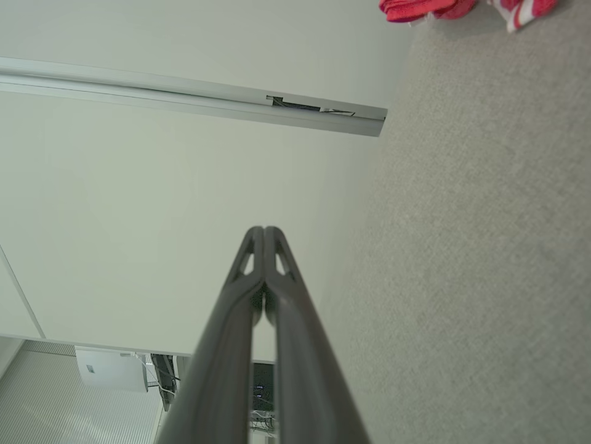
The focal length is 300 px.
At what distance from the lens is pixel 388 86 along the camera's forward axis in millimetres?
632

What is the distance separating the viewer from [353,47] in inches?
22.90

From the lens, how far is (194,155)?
694mm

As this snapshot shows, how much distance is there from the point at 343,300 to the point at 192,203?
510mm

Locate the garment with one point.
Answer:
(429, 8)

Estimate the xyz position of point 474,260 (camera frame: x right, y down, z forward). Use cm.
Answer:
(11.0, 2.4, 19.5)

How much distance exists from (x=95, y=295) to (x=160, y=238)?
1.260 feet

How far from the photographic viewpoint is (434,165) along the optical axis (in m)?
0.247

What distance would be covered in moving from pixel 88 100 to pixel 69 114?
0.197 ft

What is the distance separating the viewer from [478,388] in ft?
0.597

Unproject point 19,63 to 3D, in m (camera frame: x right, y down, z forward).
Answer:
(-0.568, -0.327, 0.549)

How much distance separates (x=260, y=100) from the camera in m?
0.633

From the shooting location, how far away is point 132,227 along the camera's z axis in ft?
2.655

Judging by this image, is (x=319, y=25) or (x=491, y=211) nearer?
(x=491, y=211)

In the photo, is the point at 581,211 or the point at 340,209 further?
the point at 340,209

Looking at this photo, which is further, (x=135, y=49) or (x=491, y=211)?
(x=135, y=49)

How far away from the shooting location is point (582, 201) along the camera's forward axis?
0.454ft

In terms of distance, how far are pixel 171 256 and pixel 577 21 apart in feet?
3.012
